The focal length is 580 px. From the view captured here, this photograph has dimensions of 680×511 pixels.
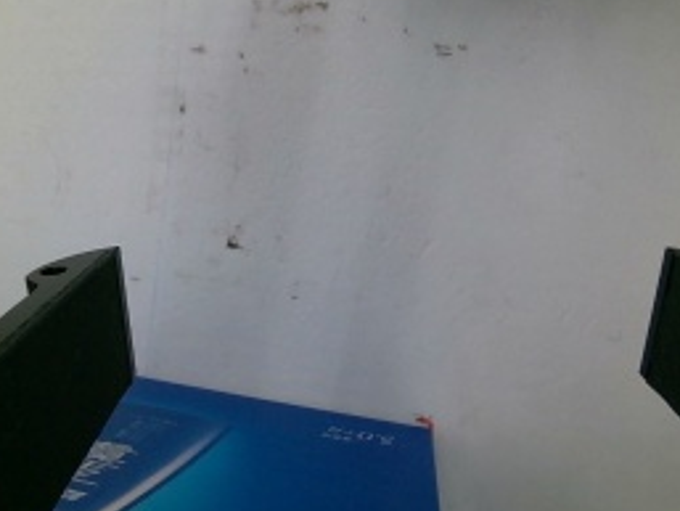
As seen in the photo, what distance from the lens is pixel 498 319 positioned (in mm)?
288

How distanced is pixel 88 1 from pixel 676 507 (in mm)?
398

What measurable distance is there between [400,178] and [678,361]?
8.19 inches

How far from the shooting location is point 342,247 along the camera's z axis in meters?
0.295

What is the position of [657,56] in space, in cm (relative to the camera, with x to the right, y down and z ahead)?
(15.2, -9.5, 27.5)

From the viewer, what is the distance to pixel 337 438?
26.1 cm

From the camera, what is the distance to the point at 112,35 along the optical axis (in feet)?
1.002

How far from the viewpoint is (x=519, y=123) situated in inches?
11.16

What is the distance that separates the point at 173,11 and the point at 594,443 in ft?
1.012

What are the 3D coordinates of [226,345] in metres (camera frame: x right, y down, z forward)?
(-0.060, 0.048, 0.304)

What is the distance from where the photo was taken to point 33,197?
1.029 ft

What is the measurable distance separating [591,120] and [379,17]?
0.381 ft

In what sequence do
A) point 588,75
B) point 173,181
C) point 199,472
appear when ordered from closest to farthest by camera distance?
1. point 199,472
2. point 588,75
3. point 173,181

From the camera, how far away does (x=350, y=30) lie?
0.291 meters

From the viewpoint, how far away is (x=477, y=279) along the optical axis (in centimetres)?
28.8

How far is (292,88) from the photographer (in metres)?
0.296

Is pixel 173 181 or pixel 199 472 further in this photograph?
pixel 173 181

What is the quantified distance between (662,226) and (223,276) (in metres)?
0.220

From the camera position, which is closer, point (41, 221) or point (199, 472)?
point (199, 472)

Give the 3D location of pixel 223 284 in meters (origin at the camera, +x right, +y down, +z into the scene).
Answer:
(-0.061, 0.015, 0.303)

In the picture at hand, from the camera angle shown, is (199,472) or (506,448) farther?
(506,448)

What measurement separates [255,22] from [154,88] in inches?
2.50

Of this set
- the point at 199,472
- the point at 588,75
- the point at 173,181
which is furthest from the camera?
the point at 173,181
